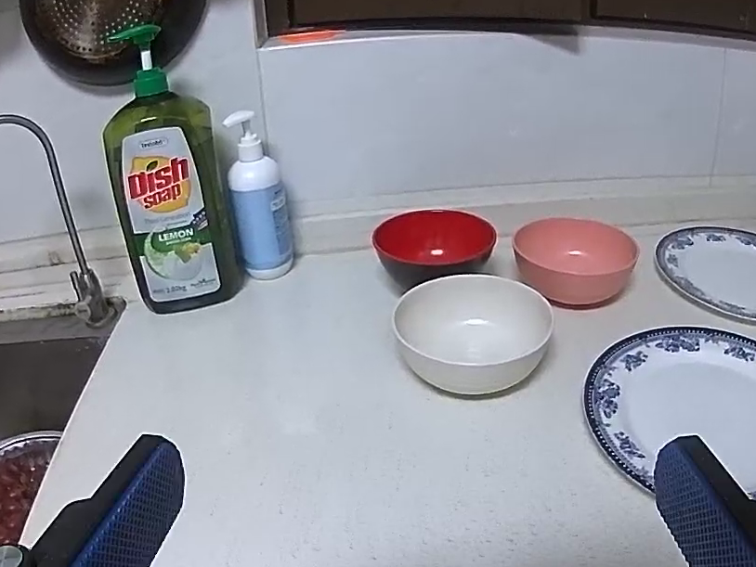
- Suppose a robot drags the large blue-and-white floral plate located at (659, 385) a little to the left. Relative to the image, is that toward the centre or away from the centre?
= toward the centre
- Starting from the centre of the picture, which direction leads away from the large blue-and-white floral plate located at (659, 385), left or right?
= left
